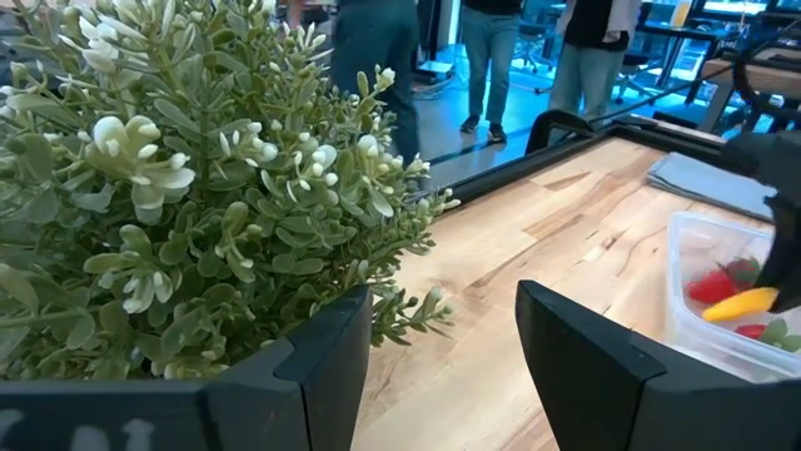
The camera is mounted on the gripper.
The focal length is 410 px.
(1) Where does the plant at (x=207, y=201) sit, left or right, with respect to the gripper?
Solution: left
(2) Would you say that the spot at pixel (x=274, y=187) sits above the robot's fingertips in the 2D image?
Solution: yes
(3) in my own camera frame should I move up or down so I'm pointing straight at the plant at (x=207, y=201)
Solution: up
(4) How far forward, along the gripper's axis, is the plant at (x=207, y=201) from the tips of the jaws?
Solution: about 0.5 inches
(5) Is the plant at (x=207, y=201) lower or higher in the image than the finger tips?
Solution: higher
